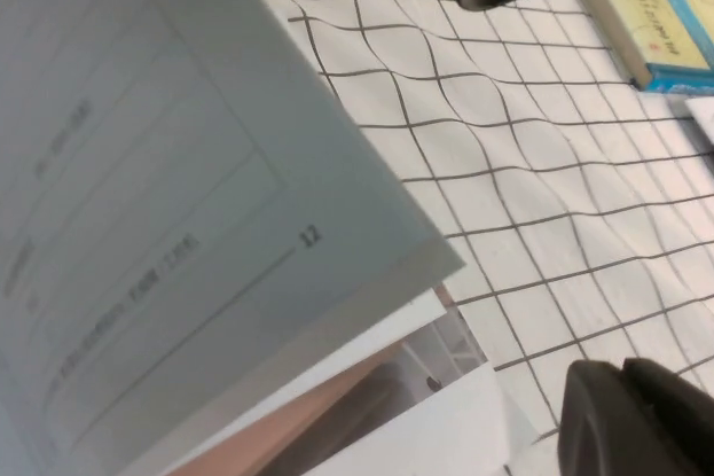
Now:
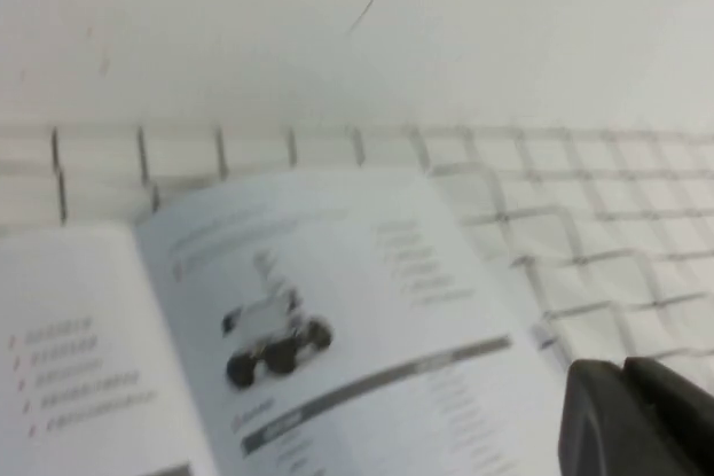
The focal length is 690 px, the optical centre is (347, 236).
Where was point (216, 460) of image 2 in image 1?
out of view
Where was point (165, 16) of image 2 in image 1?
out of view
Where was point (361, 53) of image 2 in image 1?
out of view
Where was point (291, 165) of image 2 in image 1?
out of view
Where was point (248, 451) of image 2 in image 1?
out of view
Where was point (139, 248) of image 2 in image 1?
out of view
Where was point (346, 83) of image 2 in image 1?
out of view
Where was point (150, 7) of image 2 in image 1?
out of view
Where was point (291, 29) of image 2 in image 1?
out of view
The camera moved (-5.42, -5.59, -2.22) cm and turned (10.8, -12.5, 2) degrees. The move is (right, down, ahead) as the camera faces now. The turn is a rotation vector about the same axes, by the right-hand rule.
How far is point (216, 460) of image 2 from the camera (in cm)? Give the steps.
Match in image 1: out of view, so can't triangulate
Estimated depth: about 33.8 cm
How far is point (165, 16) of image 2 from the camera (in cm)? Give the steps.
Match in image 1: out of view, so can't triangulate
Estimated depth: about 39.4 cm
